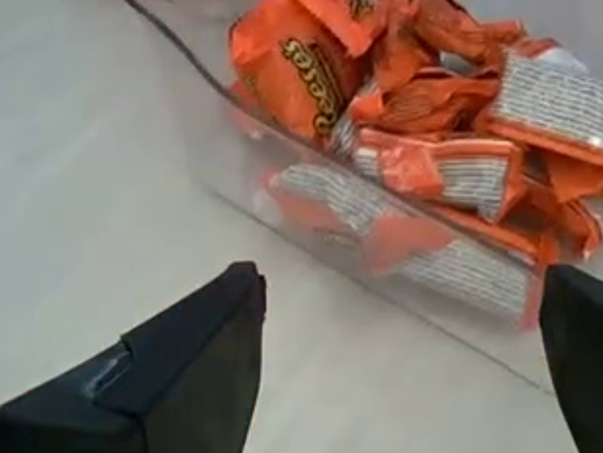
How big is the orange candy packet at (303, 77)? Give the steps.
True size ≈ 5.8 cm
Opposite edges: (241, 19), (341, 112)
Size in the image = sqrt((341 - 241)^2 + (112 - 19)^2) = 137 px
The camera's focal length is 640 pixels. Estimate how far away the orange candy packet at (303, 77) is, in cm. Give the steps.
Distance = focal length * true size / size in the image = 640 * 5.8 / 137 = 27.1 cm
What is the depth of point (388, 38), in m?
0.293
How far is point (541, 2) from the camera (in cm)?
36.0
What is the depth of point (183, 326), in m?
0.080
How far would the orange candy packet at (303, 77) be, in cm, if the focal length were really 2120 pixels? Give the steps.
Distance = focal length * true size / size in the image = 2120 * 5.8 / 137 = 89.8 cm
